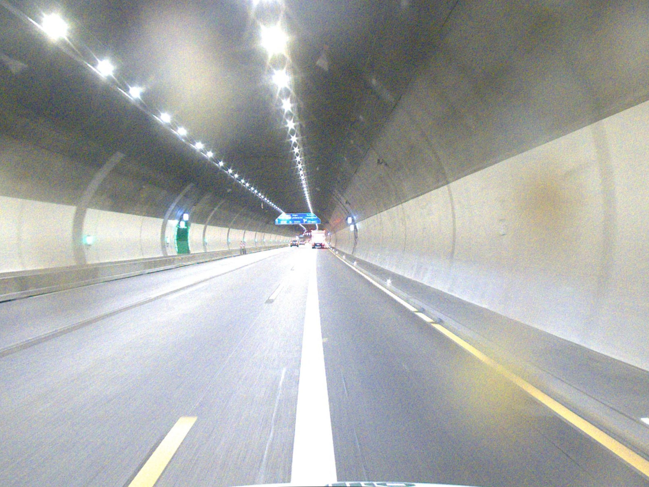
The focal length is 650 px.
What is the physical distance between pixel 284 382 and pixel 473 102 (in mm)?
8640

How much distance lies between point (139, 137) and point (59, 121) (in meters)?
8.56

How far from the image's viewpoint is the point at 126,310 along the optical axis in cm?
1396

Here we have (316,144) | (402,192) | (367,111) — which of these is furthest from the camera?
(316,144)

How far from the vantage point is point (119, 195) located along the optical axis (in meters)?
40.5

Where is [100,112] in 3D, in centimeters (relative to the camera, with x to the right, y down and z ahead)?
(-969, -542, 2842)

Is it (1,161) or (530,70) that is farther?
(1,161)

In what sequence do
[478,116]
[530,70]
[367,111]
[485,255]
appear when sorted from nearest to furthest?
[530,70] < [478,116] < [485,255] < [367,111]

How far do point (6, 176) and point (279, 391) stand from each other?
2290 centimetres

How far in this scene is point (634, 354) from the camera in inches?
305

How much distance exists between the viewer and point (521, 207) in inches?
507

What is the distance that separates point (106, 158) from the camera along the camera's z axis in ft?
112

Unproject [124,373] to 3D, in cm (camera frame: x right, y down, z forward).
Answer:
(-226, 140, 743)

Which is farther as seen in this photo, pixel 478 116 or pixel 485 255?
pixel 485 255

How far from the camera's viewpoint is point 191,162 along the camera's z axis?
48002 millimetres

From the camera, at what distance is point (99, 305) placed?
14.8 m

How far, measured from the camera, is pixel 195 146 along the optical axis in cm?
4349

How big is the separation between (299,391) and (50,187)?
27.1 meters

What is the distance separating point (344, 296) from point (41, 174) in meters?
17.1

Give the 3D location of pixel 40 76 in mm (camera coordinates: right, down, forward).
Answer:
(-9653, -5401, 22296)

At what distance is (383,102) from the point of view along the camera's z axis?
20232 mm

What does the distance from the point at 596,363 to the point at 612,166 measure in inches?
105

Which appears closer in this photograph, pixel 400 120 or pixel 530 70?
pixel 530 70
